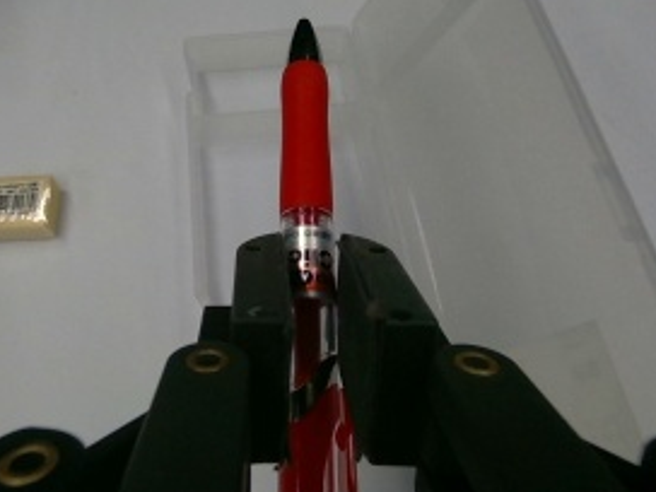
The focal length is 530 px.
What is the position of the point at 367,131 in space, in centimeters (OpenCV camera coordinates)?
(1.6, -4.9, 22.7)

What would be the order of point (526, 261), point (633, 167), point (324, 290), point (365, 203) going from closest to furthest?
point (324, 290) < point (526, 261) < point (365, 203) < point (633, 167)

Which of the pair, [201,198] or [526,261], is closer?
[526,261]

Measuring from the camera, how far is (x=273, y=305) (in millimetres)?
73

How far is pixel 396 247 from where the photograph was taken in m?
0.205

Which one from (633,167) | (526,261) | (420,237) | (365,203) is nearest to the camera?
(526,261)

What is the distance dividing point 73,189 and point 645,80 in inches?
10.02

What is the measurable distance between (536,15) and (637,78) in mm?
136

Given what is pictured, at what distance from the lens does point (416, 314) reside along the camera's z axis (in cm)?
7.3

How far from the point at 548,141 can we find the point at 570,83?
15mm

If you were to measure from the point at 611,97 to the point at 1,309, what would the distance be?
0.268 metres

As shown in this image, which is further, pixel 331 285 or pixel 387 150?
pixel 387 150

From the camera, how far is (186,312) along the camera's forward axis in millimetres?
186

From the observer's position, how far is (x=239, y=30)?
0.245m

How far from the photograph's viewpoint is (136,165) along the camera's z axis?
20.9 cm

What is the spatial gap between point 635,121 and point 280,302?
0.744 feet

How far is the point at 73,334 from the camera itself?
17.8 cm

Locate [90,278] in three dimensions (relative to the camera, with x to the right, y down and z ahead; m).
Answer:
(-0.089, 0.012, 0.187)

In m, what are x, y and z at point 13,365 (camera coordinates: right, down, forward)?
(-0.110, 0.042, 0.171)

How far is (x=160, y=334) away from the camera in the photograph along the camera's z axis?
7.15 inches

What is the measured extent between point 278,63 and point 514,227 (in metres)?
0.137

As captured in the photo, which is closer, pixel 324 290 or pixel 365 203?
pixel 324 290

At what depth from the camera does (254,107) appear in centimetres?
22.7
